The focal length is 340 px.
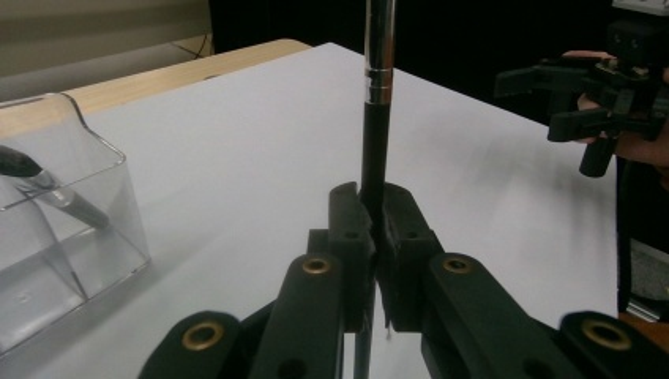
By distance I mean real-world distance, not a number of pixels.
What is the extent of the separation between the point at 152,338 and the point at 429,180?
28.1 centimetres

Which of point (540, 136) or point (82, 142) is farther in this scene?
point (540, 136)

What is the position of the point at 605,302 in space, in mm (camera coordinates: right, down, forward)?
(218, 91, 274)

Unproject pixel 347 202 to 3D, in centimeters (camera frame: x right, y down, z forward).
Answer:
(0.3, 0.4, 9.3)

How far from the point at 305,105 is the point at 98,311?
1.046 feet

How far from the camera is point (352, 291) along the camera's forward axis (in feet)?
0.258

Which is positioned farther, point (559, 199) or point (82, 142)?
point (559, 199)

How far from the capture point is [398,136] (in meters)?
0.421

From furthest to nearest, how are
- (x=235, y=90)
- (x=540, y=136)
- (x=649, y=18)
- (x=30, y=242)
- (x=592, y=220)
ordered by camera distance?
(x=540, y=136) → (x=235, y=90) → (x=592, y=220) → (x=649, y=18) → (x=30, y=242)

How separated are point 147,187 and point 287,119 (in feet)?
0.586

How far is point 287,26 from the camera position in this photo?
1362 mm

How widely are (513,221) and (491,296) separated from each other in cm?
31.0

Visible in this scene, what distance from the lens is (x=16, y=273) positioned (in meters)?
0.159

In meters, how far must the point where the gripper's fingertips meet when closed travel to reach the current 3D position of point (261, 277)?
0.149

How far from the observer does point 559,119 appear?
0.262m

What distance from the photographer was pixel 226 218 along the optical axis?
273 millimetres

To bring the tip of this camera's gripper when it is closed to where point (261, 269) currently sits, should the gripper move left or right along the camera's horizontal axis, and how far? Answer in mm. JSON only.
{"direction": "left", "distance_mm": 62}

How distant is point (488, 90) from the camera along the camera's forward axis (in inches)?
38.59

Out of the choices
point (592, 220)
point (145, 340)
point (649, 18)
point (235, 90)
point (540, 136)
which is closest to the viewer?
point (145, 340)

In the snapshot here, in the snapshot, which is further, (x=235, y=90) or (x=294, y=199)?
(x=235, y=90)

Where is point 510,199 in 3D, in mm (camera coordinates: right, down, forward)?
(185, 10, 359)

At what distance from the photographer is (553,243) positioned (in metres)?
0.317

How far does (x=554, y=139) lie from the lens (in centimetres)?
26.9

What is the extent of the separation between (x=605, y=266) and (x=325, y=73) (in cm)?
42.5

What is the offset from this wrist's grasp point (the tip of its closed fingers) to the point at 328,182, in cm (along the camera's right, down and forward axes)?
(-1.5, -1.5, 21.8)

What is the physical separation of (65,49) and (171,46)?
2.366ft

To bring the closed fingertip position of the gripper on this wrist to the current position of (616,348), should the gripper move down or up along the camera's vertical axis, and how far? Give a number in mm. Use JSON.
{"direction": "down", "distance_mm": 17}
